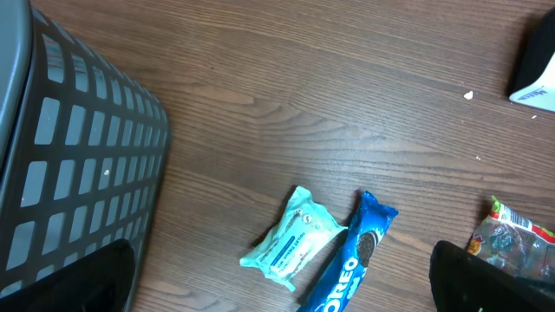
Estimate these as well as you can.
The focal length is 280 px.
Operator: Approach-axis distance from fingertips to the white barcode scanner at 532,91, please. [centimetres] Return JSON.
Robot: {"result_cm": 26.0}
Operator: How far ahead, along the approach direction, is the teal packet at 307,228 from the gripper fingers, in centimetres? Return JSON.
Robot: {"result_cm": 21.0}
Operator: which way to nudge the arm for the white barcode scanner at 532,91, left or right
Return JSON.
Robot: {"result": "right"}
